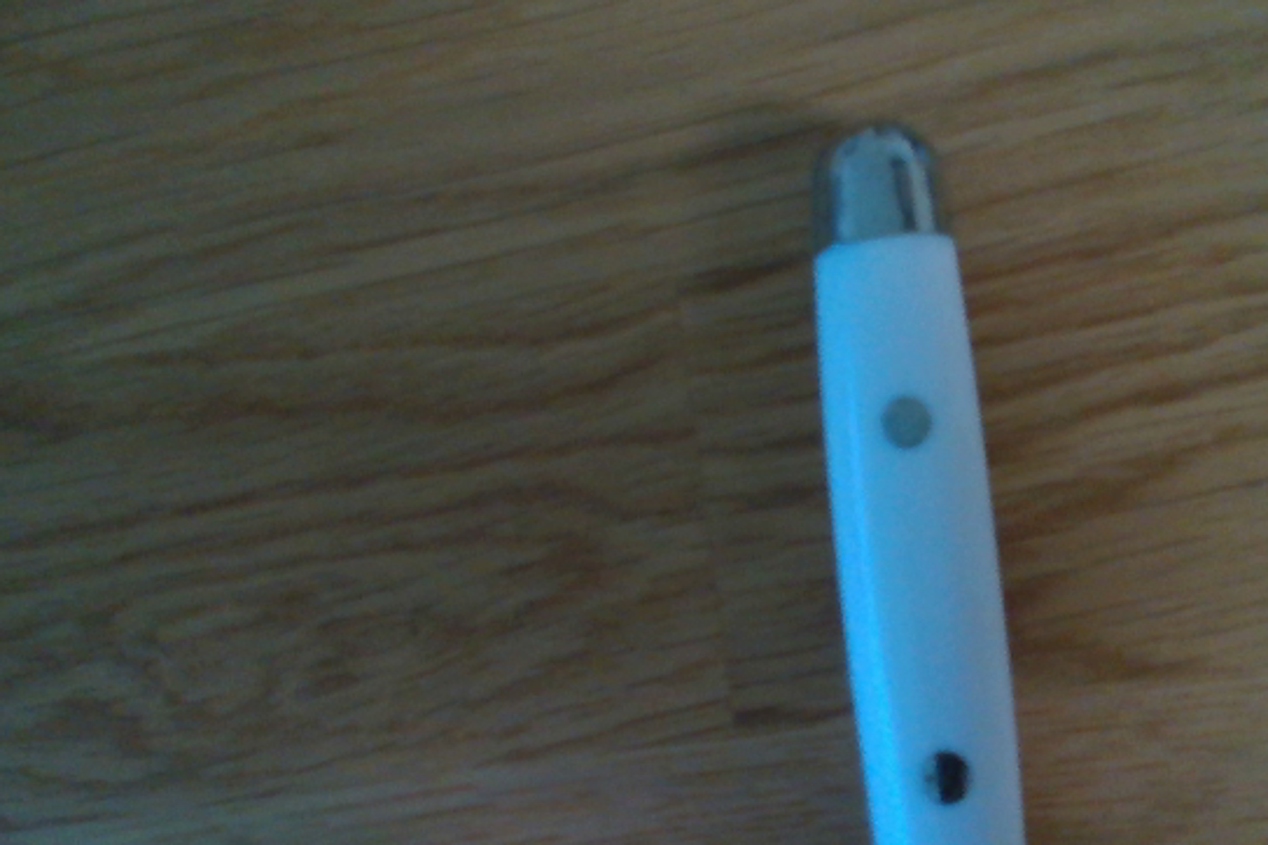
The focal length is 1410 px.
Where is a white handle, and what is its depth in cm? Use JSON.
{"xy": [902, 433], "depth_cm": 13.6}
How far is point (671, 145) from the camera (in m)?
0.156
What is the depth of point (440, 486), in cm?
15.4
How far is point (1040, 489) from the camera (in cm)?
14.9
